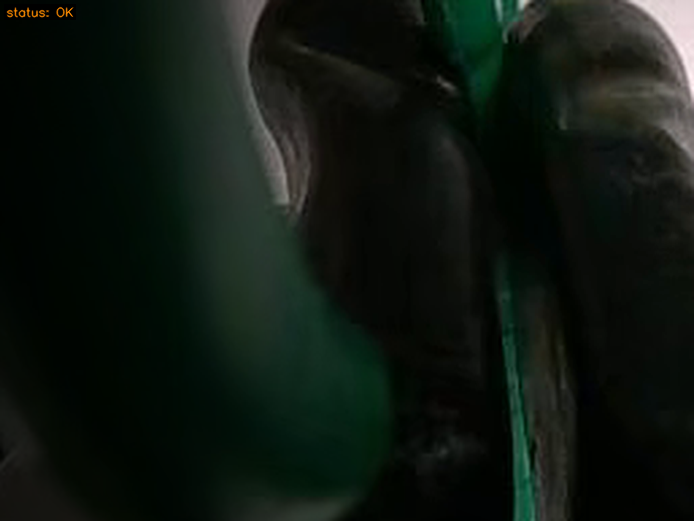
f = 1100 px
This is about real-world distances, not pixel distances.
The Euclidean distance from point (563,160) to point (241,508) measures 1.2 inches.
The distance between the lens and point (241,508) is 2.7 inches.
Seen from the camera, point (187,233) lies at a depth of 2.5 inches.
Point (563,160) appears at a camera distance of 2.8 inches.
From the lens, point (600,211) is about 2.7 inches away.
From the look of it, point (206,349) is 2.6 inches from the camera.
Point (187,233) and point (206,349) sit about 0.3 inches from each other.
